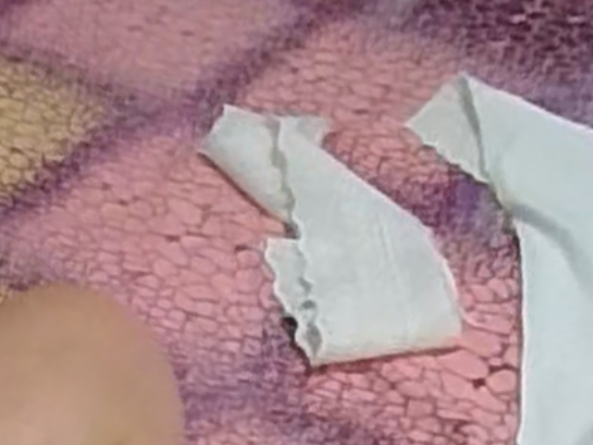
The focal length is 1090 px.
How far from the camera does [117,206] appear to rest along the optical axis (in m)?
0.793

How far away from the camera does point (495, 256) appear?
30.88 inches

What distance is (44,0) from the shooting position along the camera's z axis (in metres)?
1.033

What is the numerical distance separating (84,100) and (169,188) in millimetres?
148

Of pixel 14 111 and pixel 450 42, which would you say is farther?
pixel 450 42

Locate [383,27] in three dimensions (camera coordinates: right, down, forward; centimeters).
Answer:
(7.7, -17.7, 102.9)

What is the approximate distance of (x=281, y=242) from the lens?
75.8cm

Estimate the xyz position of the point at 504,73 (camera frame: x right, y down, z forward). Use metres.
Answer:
(0.173, -0.125, 0.970)

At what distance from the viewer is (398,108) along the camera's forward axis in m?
0.923

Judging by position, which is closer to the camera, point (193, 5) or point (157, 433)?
point (157, 433)

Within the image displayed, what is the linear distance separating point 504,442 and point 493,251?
0.565 feet

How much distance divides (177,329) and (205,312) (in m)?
0.024

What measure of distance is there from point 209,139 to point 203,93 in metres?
0.092

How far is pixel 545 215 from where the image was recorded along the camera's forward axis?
80.3 centimetres

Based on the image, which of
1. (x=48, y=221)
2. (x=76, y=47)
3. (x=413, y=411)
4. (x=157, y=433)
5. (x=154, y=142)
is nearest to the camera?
(x=157, y=433)

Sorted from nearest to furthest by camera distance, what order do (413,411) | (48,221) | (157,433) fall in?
(157,433) < (413,411) < (48,221)

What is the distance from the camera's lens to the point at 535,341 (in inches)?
28.27

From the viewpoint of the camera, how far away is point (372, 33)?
102.2 cm

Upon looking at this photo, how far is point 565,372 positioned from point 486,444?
0.080 metres

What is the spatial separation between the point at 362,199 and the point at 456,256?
7.5 cm

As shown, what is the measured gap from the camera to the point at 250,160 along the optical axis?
2.689 ft

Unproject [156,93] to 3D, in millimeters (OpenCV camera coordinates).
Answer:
(-119, -109, 922)

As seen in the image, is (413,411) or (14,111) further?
(14,111)
